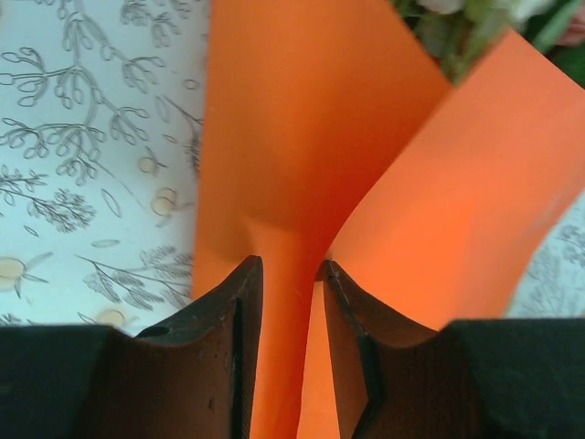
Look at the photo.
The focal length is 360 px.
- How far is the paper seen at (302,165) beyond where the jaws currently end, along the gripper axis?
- Something like 57 mm.
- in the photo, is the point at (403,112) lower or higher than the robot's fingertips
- The point at (403,112) is higher in the photo.
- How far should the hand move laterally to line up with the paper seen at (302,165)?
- 5 mm right, more or less.
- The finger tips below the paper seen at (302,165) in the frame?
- Yes.
